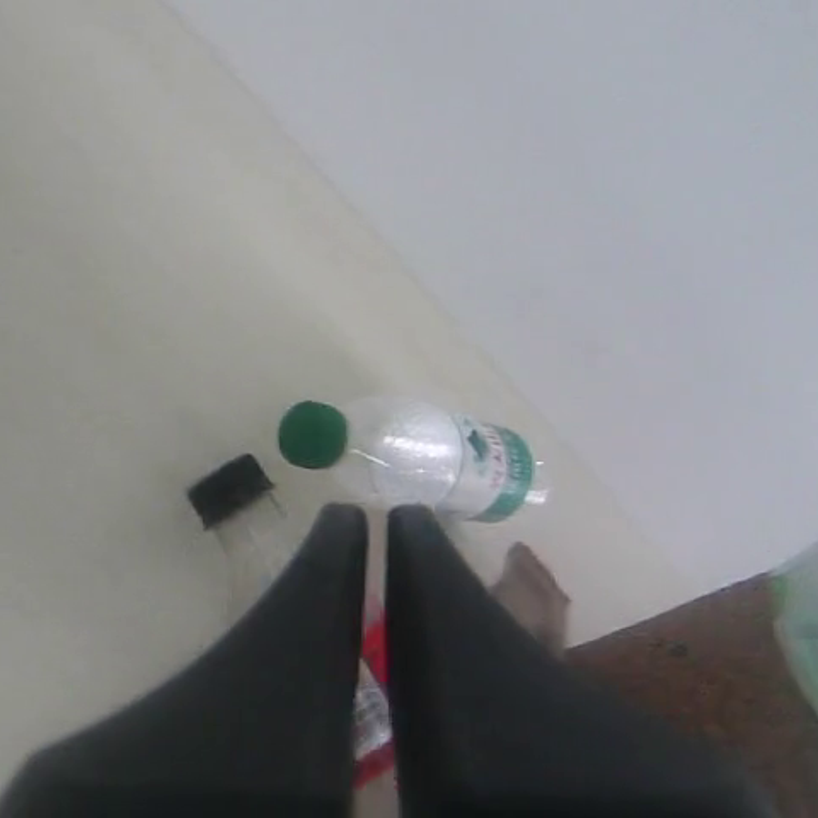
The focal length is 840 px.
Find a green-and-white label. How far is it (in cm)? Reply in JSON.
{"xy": [493, 484], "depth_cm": 40.9}
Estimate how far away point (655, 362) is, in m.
0.61
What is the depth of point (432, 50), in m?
0.51
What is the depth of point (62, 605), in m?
0.28
